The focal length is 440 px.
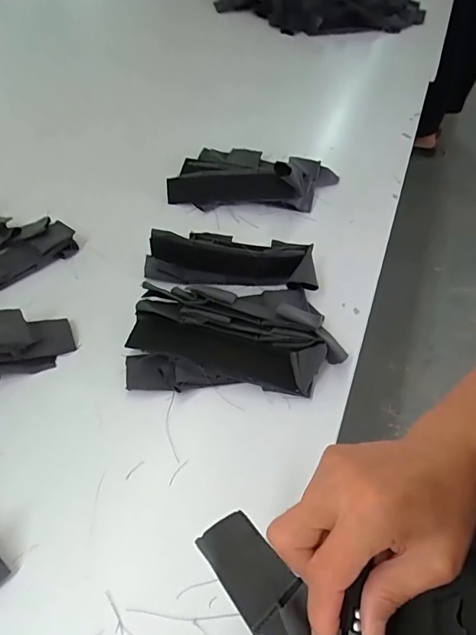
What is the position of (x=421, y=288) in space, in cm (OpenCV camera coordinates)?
(65.1, -10.2, 155.7)

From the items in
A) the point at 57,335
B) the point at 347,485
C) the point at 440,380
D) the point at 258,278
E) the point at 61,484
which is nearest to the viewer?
the point at 347,485

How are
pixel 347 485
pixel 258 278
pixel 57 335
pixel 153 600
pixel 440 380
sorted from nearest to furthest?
pixel 347 485, pixel 153 600, pixel 57 335, pixel 258 278, pixel 440 380

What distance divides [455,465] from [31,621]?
1.018 feet

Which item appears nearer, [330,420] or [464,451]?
[464,451]

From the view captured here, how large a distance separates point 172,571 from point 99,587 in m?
0.056

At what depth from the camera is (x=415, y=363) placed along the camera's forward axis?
1455 mm

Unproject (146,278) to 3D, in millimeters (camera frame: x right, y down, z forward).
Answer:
(-113, -49, 543)

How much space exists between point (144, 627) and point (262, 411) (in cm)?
20.0

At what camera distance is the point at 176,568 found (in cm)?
34.4

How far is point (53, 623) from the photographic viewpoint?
31.6cm

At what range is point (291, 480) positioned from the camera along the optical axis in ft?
1.290

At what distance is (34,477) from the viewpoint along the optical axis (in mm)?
384

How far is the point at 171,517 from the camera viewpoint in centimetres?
37.0

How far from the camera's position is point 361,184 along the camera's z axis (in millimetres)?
814

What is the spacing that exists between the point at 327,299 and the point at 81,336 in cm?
29.0

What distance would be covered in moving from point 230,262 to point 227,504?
10.72 inches

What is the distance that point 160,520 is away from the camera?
0.368m

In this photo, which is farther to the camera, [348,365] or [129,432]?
[348,365]

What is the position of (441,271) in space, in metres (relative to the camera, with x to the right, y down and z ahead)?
(0.736, -0.168, 1.587)

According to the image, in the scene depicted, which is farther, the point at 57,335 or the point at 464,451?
the point at 57,335

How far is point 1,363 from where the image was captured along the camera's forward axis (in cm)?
43.5

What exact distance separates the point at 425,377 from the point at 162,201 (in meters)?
1.111
